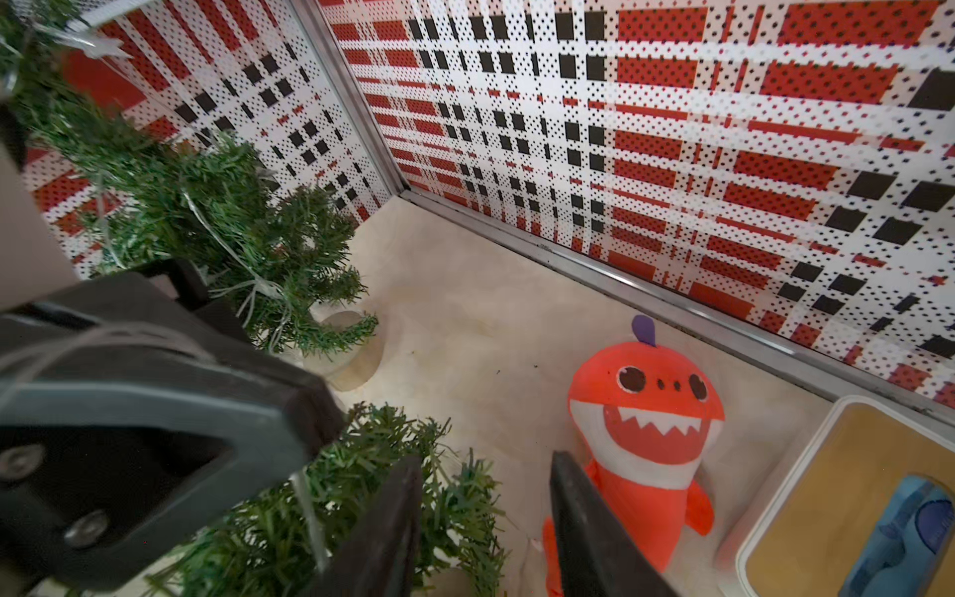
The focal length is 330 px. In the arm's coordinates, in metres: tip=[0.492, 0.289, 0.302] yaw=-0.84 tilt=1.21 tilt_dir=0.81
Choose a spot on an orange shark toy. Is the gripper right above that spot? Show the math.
Orange shark toy: pixel (648, 417)
Going straight down, the gripper lands at: (548, 575)
Gap right in the image ~ 0.097 m
Gap up in the image ~ 0.089 m
Image right, in the arm's axes = (cos(yaw), sin(yaw)) = (cos(-0.84), sin(-0.84)) = (0.667, -0.745)
Image up, in the arm's axes = (-sin(yaw), cos(yaw)) = (0.745, 0.667)
Move = gap right * image right + gap up * image up = 0.097 * (0.667, -0.745) + 0.089 * (0.745, 0.667) = (0.131, -0.013) m
New position = tip + move = (0.492, 0.289) + (0.131, -0.013) = (0.623, 0.276) m
Length of the move = sqrt(0.131**2 + (-0.013)**2) = 0.132 m
Lined up (within 0.02 m)? 0.132 >= 0.02, so no
